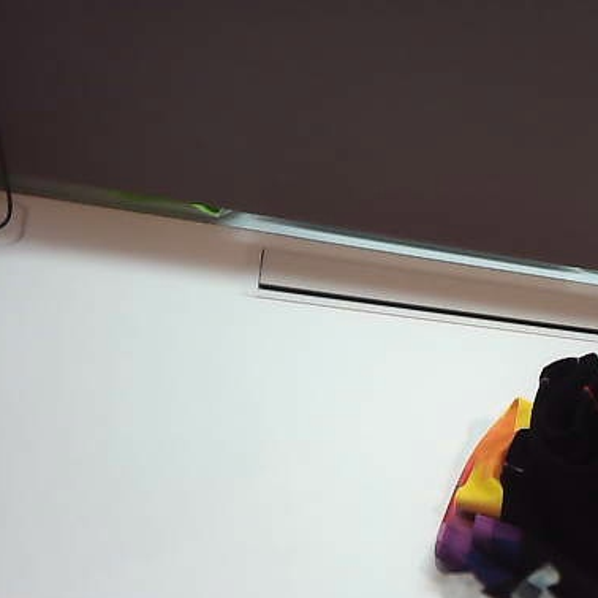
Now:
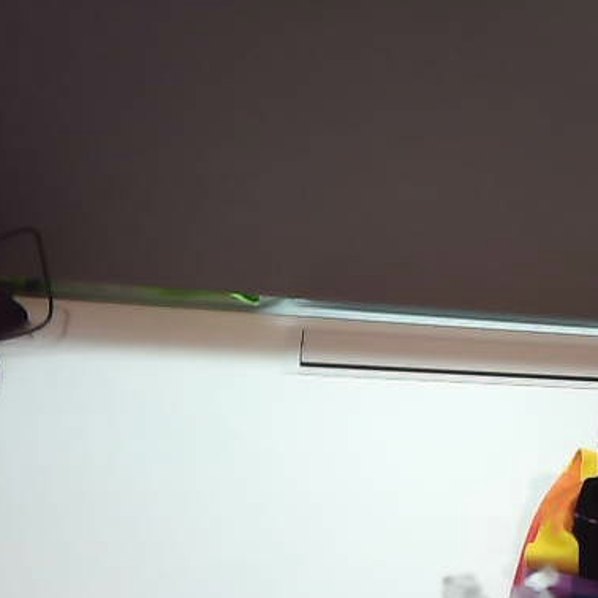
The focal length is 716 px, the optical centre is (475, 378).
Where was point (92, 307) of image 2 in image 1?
[50, 205]
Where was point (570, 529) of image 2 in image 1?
[498, 476]
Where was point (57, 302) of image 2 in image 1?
[16, 200]
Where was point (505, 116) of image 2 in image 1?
[481, 54]
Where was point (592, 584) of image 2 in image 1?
[510, 529]
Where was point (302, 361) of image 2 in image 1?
[261, 283]
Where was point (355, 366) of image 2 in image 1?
[313, 293]
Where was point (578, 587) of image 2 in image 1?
[498, 531]
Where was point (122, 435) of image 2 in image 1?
[84, 350]
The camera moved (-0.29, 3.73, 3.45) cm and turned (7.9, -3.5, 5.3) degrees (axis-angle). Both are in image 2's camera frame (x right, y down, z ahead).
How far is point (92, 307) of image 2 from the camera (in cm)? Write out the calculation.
In image 1: (50, 205)
Lens distortion: small
With the camera's turn undone = (50, 205) rotated by (-7.9, 3.5, -5.3) degrees = (106, 346)
Shift in y = 346 − 307 = 39 px
Pixels from centre = 346 − 378 = -32 px
Depth = (focal length × move down − pixels from centre × move ahead) / shift = (716 × 3.73 − (-32) × 3.45) / 39 = (2670.68 − (-110.4)) / 39 = 2781.08 / 39 = 71.3 cm
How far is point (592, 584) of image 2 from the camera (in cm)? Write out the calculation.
In image 1: (510, 529)
Lens distortion: small
With the camera's turn undone = (510, 529) rotated by (-7.9, 3.5, -5.3) degrees = (575, 631)
Shift in y = 631 − 584 = 47 px
Pixels from centre = 631 − 378 = 253 px
Depth = (focal length × move down − pixels from centre × move ahead) / shift = (716 × 3.73 − 253 × 3.45) / 47 = (2670.68 − 872.85) / 47 = 1797.83 / 47 = 38.3 cm
